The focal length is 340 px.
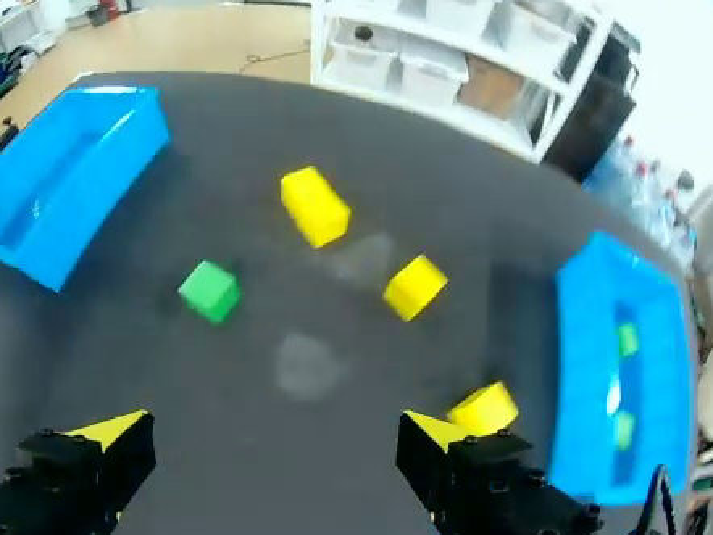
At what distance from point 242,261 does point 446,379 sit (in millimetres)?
185

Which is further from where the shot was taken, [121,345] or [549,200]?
[549,200]

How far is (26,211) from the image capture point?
25.7 cm

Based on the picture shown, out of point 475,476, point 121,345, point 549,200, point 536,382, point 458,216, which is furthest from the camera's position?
point 549,200

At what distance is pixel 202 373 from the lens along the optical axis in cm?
21.7

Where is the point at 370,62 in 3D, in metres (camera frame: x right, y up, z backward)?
(0.098, 0.876, -1.270)

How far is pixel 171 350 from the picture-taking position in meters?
0.22

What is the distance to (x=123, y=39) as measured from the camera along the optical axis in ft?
6.44

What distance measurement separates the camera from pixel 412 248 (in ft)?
0.97

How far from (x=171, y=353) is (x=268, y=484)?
0.12 m

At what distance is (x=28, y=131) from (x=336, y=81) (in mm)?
1396

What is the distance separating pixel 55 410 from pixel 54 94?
2.76 meters

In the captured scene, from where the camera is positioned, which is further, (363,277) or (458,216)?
(458,216)

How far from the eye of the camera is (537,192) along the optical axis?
1.225ft

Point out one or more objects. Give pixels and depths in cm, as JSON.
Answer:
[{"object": "green cube", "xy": [210, 290], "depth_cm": 22.0}]

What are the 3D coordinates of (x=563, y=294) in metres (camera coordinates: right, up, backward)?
(0.207, -0.020, -0.292)

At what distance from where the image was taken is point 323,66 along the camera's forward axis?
136.9 cm

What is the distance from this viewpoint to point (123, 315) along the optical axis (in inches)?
8.89
